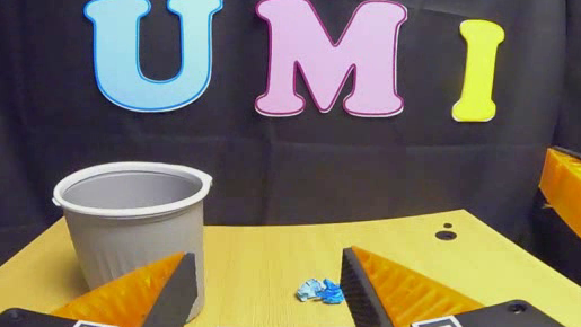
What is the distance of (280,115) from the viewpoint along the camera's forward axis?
82.3cm

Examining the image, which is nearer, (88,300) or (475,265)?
(88,300)

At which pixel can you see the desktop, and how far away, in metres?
[262, 256], 0.743 metres

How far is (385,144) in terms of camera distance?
2.868 ft

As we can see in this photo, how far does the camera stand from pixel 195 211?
0.470 m

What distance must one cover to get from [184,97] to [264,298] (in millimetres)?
519

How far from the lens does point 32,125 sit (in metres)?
0.746

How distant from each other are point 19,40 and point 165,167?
610mm

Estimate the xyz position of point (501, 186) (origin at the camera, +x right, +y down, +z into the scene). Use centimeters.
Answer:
(63.5, 10.5, 96.0)

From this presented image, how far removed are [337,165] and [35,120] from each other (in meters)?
0.776

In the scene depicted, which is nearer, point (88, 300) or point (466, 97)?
point (88, 300)

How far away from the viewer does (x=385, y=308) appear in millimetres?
103

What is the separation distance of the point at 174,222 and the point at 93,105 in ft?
1.693

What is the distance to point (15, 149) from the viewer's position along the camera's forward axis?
2.482ft

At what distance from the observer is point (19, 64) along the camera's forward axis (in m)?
0.701

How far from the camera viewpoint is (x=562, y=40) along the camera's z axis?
865mm

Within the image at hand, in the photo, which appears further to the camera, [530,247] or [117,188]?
[530,247]

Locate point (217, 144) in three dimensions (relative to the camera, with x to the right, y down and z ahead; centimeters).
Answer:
(-17.0, -4.7, 82.8)
